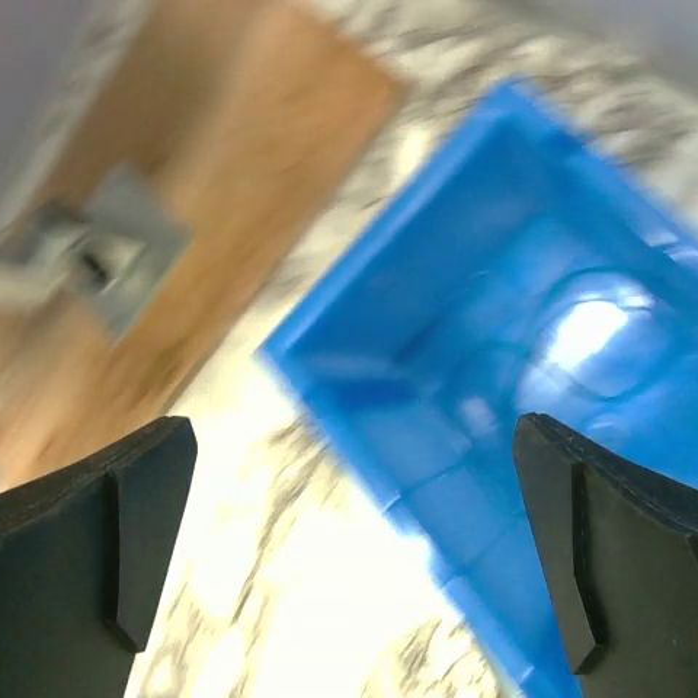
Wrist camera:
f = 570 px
The blue bin at <522, 284> — how far ahead of the fingertips along the approach axis, in centimetres? No need to be exact. Answer in JSON.
Answer:
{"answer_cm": 14}
How far should the end effector advance along its axis to be level with the wooden board at <245, 131>, in centimetres? No need to be exact. Answer in JSON.
Answer:
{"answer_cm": 27}
Relative to the gripper, how far over to the left or right is the blue bin at <522, 284>, in centimetres? No need to be exact. Answer in JSON. Use signs: + is right.
Answer:
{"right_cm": 8}
Could you work out how far sideways the hand has to go to line up with the wooden board at <245, 131>, in centimetres? No need to be exact. Answer in JSON. Positive means right.
Answer:
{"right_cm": -8}
